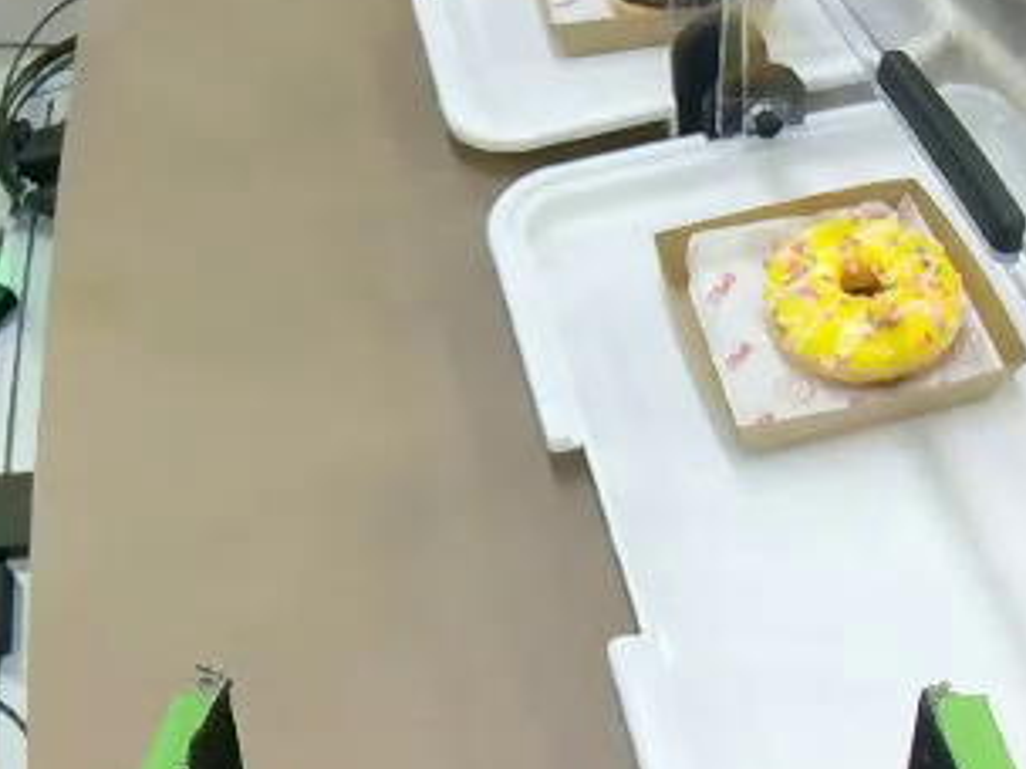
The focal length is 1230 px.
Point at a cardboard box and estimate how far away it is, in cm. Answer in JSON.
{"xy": [919, 396], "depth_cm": 52.9}
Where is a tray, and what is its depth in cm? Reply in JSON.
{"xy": [1017, 521], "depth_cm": 50.1}
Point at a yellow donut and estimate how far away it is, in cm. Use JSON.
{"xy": [869, 305], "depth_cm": 54.8}
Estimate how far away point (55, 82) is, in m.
1.03
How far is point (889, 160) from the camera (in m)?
0.64
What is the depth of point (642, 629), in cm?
47.9
